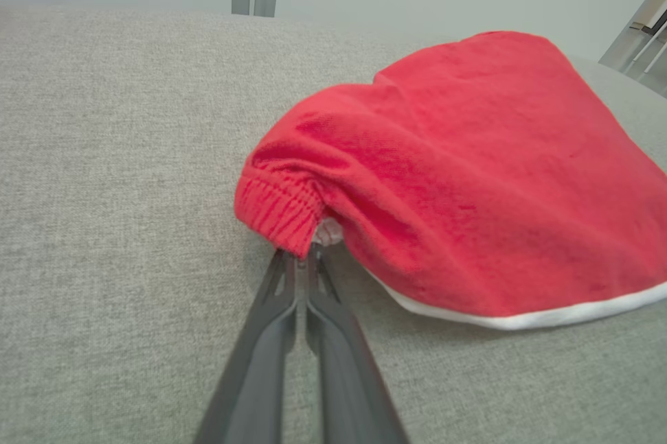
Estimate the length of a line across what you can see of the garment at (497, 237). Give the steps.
Physical size ≈ 14.6 cm
Edge pixels: (350, 84), (578, 321)
Size in the image = √((578 − 350)² + (321 − 84)²) = 329 px
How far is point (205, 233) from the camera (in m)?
0.139
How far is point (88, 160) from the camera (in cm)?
15.3
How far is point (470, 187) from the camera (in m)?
0.125
